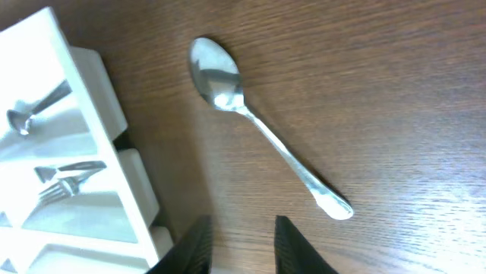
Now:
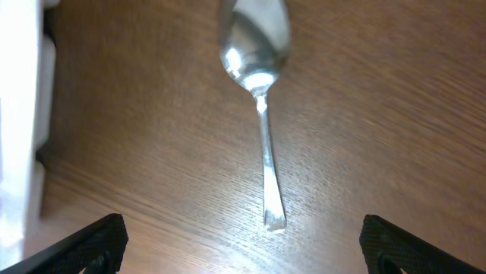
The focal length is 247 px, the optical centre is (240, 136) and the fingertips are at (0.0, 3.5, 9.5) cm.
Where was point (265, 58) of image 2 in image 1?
[234, 85]
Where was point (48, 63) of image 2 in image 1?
[137, 162]
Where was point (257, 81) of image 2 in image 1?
[236, 102]
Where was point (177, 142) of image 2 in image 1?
[224, 174]
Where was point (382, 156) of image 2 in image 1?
[388, 92]
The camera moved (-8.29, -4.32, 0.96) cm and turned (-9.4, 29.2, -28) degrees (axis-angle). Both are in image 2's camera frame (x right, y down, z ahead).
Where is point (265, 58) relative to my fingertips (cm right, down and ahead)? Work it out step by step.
In image 1: (234, 85)
Lens distortion: small
Corrected for the turn = (234, 85) rotated by (9.4, -29.2, 28) degrees = (139, 2)
Parallax in x = 139 - 265 = -126 px
Pixels from centre = 139 - 240 = -101 px
Depth = (focal length * move right - pixels from centre * move ahead) / parallax = (247 * (-8.29) - (-101) * 0.96) / (-126) = (-2047.63 - (-96.96)) / (-126) = -1950.67 / (-126) = 15.5 cm
Right of the camera = (x - centre x) * depth / focal length = (265 - 240) * 15.5 / 247 = 1.6 cm
Down from the camera = (y - centre y) * depth / focal length = (58 - 136) * 15.5 / 247 = -4.9 cm
Offset = (right, down, depth) - fingertips = (1.6, -4.9, 15.5) - (0.0, 3.5, 9.5) = (1.6, -8.4, 6.0) cm
Between the fingers? no
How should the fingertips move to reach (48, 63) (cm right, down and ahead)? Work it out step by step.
In image 1: (137, 162)
Lens distortion: small
Corrected for the turn = (137, 162) rotated by (9.4, -29.2, 28) degrees = (-60, 5)
Parallax in x = -60 - 48 = -108 px
Pixels from centre = -60 - 240 = -300 px
Depth = (focal length * move right - pixels from centre * move ahead) / parallax = (247 * (-8.29) - (-300) * 0.96) / (-108) = (-2047.63 - (-288)) / (-108) = -1759.63 / (-108) = 16.3 cm
Right of the camera = (x - centre x) * depth / focal length = (48 - 240) * 16.3 / 247 = -12.7 cm
Down from the camera = (y - centre y) * depth / focal length = (63 - 136) * 16.3 / 247 = -4.8 cm
Offset = (right, down, depth) - fingertips = (-12.7, -4.8, 16.3) - (0.0, 3.5, 9.5) = (-12.7, -8.3, 6.8) cm
Between the fingers? no
